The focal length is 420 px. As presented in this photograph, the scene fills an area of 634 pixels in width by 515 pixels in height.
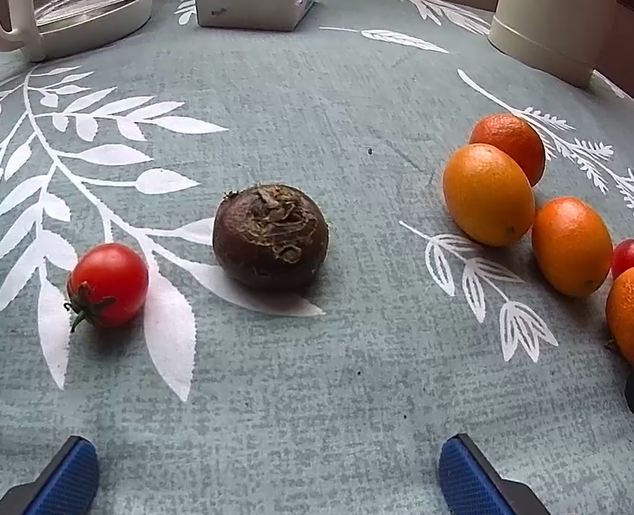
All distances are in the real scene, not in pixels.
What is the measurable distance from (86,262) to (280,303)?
0.06 m

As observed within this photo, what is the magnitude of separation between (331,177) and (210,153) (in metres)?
0.06

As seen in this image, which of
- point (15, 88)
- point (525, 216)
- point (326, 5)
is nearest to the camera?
point (525, 216)

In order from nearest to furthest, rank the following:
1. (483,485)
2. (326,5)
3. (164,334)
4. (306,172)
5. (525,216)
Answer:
1. (483,485)
2. (164,334)
3. (525,216)
4. (306,172)
5. (326,5)

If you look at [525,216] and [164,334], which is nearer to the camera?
[164,334]

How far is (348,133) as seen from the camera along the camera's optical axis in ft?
0.70

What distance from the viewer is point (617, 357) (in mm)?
136

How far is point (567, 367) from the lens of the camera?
0.430 ft

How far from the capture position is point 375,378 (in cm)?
12.2

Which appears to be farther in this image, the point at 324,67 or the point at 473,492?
the point at 324,67

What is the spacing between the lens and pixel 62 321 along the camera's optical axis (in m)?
0.12

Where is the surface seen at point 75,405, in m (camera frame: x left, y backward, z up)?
(0.071, -0.104, -0.042)

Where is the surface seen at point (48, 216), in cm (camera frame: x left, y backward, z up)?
(11.7, -15.9, 2.3)

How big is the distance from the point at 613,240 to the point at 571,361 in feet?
0.31

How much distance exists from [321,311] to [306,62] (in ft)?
0.67

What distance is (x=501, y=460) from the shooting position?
0.10 m

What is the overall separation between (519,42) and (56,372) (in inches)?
18.33

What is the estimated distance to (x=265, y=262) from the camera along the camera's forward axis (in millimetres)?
131

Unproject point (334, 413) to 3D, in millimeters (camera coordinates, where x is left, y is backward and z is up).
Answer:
(-5, -113, -43)

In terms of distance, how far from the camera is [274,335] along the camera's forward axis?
130mm

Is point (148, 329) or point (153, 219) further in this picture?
point (153, 219)

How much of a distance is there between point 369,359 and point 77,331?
0.315 ft

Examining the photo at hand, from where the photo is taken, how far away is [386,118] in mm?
228
